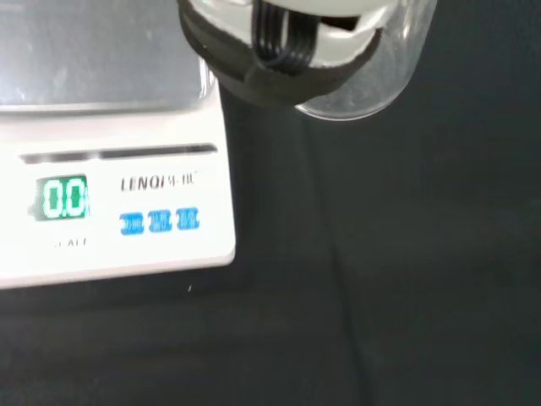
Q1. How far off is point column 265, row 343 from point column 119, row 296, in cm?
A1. Roughly 9.4 centimeters.

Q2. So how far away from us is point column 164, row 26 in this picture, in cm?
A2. Its depth is about 32.1 centimeters.

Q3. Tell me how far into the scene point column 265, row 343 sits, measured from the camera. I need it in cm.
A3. Somewhere near 31.4 centimeters.

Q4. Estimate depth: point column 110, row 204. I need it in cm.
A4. 30.1 centimeters.

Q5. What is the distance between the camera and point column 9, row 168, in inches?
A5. Depth: 11.6 inches.

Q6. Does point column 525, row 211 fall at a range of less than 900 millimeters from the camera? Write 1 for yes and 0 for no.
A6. 1

